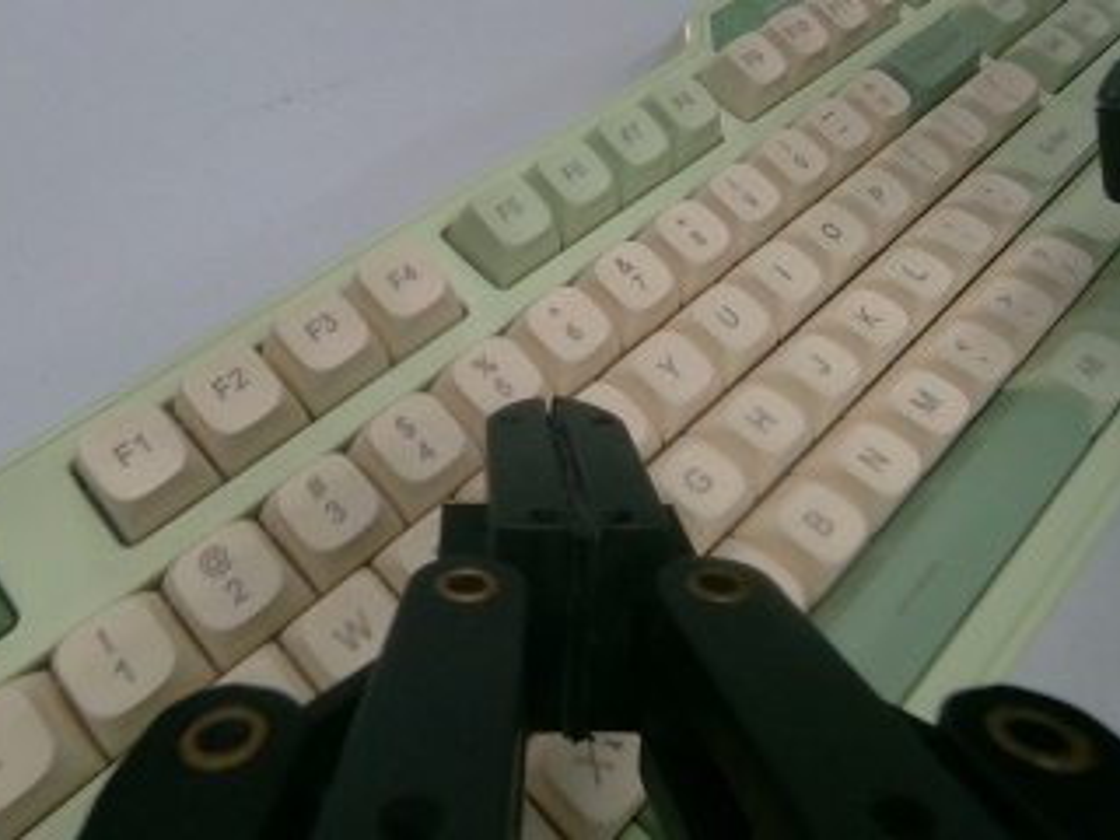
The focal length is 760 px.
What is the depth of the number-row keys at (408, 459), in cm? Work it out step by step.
Real span ≈ 1.7 cm
Opposite edges: (379, 484), (454, 421)
Apparent span = √((454 − 379)² + (484 − 421)²) = 98 px
Depth = focal length × real span ÷ apparent span = 760 × 1.7 ÷ 98 = 13.2 cm
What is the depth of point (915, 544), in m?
0.13
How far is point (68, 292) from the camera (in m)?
0.19
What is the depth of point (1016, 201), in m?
0.18
